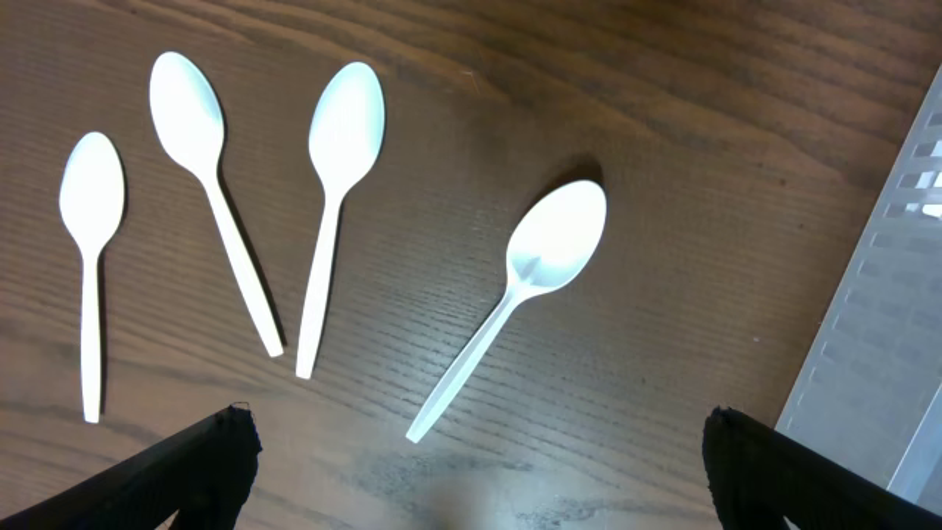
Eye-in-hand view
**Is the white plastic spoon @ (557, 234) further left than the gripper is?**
no

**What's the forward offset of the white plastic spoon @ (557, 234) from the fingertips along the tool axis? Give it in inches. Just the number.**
5.6

